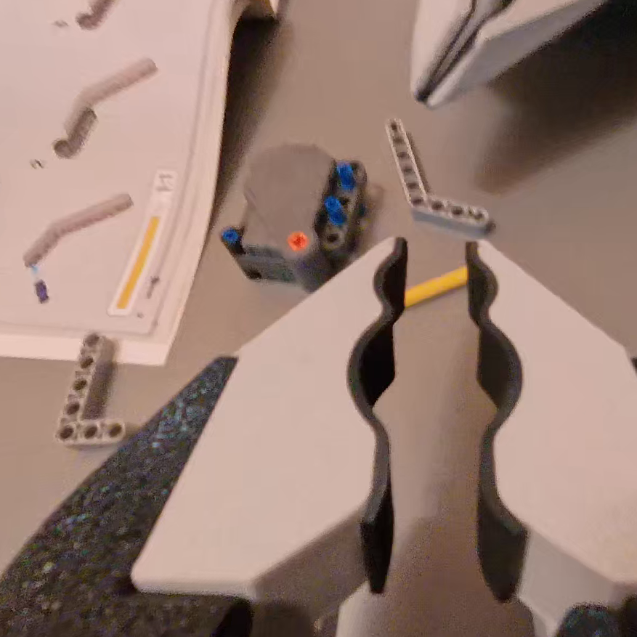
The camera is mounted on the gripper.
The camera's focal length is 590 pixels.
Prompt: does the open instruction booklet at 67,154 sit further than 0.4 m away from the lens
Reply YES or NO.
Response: NO

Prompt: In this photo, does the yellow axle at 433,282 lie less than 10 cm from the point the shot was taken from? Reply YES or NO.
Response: NO

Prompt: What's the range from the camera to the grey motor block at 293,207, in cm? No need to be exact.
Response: 21 cm

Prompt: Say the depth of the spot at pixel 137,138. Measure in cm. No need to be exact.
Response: 26 cm

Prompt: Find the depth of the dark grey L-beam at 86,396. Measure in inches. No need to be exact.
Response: 8 in

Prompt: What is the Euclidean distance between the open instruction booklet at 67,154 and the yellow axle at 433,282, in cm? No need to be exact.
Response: 16 cm

